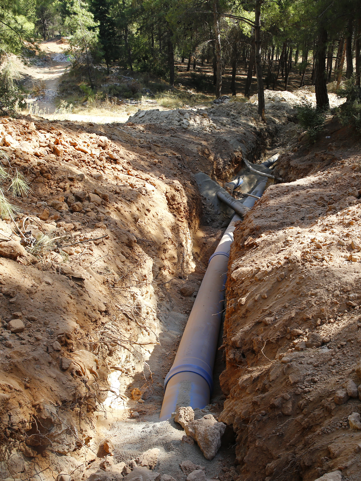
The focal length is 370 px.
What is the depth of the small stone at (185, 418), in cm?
366.0
